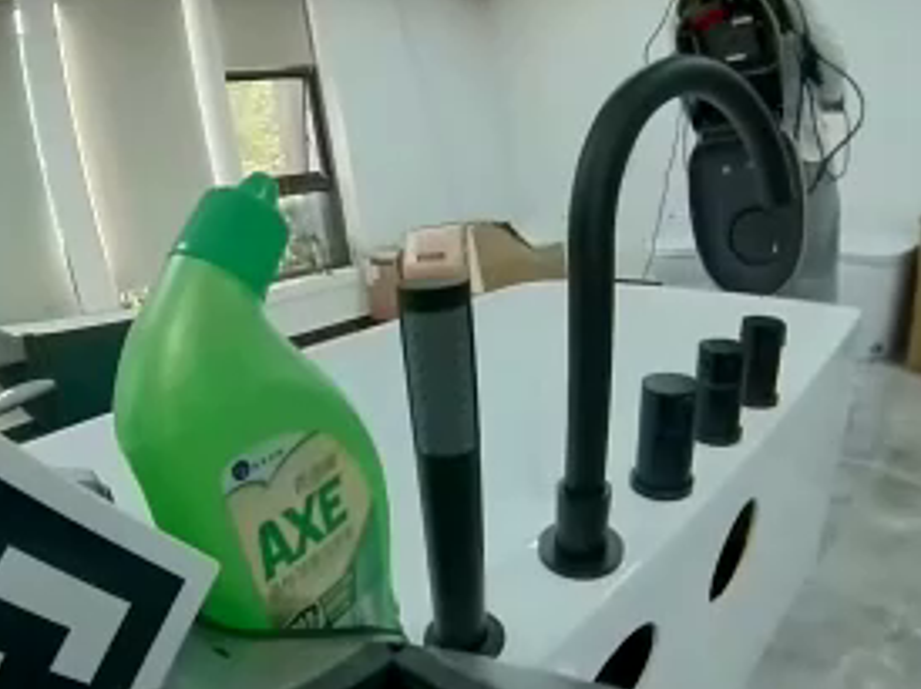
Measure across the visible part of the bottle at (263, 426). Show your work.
Real size ~ 6.8 cm
Opposite edges: (132, 477), (345, 395)
Size in the image = sqrt((345 - 132)**2 + (477 - 395)**2) = 228 px
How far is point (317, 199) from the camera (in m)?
3.479
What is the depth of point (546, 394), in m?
0.559
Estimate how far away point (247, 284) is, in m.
0.138
